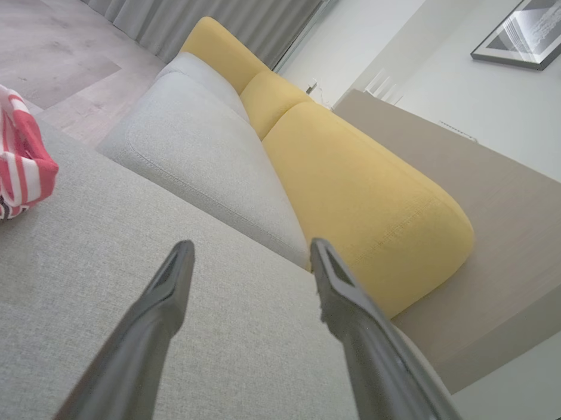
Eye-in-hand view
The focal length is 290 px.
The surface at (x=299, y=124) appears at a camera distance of 1.43 meters.
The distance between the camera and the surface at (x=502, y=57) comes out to 1.47 meters.
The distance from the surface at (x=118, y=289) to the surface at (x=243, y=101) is 2.47 meters.
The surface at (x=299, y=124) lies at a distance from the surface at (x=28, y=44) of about 1.37 meters.
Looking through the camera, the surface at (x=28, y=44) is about 1.28 meters away.
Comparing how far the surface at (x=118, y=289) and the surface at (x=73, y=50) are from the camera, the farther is the surface at (x=73, y=50).
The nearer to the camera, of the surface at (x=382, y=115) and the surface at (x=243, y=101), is the surface at (x=382, y=115).
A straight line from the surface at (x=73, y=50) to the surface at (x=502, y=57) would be 2.31 meters long.
